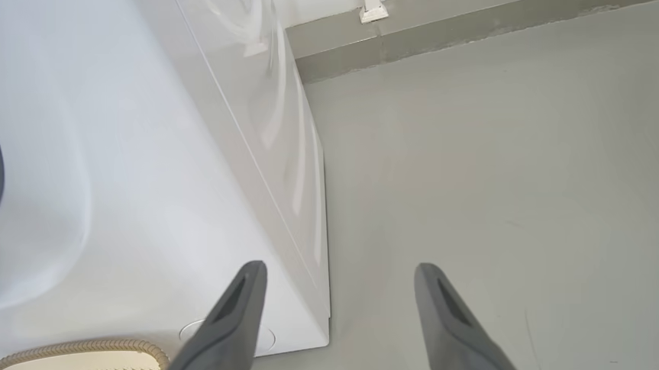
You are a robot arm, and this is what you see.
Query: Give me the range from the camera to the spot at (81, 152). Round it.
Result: 9 in.
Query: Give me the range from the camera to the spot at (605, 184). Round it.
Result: 20 in.
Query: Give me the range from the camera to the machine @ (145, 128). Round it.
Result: 9 in.
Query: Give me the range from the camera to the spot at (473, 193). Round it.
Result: 22 in.
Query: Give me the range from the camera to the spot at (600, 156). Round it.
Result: 21 in.
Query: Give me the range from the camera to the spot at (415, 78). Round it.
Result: 34 in.
